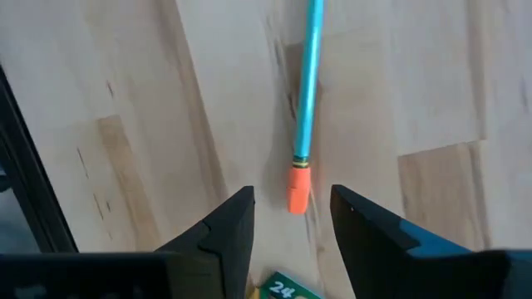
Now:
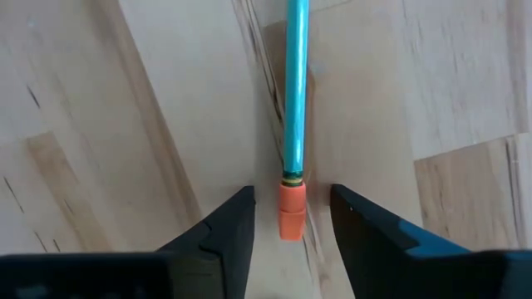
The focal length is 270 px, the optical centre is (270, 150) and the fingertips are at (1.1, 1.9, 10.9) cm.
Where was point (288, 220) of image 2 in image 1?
[295, 195]
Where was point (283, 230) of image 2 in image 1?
[291, 204]
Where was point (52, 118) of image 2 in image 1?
[120, 105]
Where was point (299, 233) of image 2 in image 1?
[303, 207]
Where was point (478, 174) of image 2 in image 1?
[449, 171]
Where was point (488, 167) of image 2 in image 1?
[457, 165]
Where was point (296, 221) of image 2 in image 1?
[301, 196]
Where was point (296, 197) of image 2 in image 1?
[302, 177]
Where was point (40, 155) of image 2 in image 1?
[106, 132]
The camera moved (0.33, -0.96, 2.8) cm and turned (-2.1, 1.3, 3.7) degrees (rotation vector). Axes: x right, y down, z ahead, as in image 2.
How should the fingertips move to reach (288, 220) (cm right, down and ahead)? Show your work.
Match in image 1: (295, 195)
Lens distortion: small
With the camera's turn undone = (295, 195) rotated by (2.1, -1.3, -3.7) degrees = (291, 183)
Disparity in y = 183 - 220 = -37 px
Pixels from centre = 183 - 150 = 33 px
Depth = (focal length · move down - pixels from centre · move ahead) / disparity = (270 · (-0.96) - 33 · 2.8) / (-37) = (-259.2 - 92.4) / (-37) = -351.6 / (-37) = 9.5 cm
Right of the camera = (x - centre x) · depth / focal length = (288 - 270) · 9.5 / 270 = 0.6 cm
Down from the camera = (y - centre y) · depth / focal length = (220 - 150) · 9.5 / 270 = 2.5 cm
Offset = (right, down, depth) - fingertips = (0.6, 2.5, 9.5) - (1.1, 1.9, 10.9) = (-0.5, 0.6, -1.4) cm
Would the fingertips close on that exact spot? yes
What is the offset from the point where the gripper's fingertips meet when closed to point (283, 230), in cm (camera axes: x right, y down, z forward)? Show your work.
Match in image 1: (291, 204)
Lens distortion: small
With the camera's turn undone = (291, 204) rotated by (2.1, -1.3, -3.7) degrees = (288, 192)
Disparity in y = 192 - 230 = -38 px
Pixels from centre = 192 - 150 = 42 px
Depth = (focal length · move down - pixels from centre · move ahead) / disparity = (270 · (-0.96) - 42 · 2.8) / (-38) = (-259.2 - 117.6) / (-38) = -376.8 / (-38) = 9.9 cm
Right of the camera = (x - centre x) · depth / focal length = (283 - 270) · 9.9 / 270 = 0.5 cm
Down from the camera = (y - centre y) · depth / focal length = (230 - 150) · 9.9 / 270 = 2.9 cm
Offset = (right, down, depth) - fingertips = (0.5, 2.9, 9.9) - (1.1, 1.9, 10.9) = (-0.6, 1.0, -1.0) cm
Would the fingertips close on that exact spot? yes
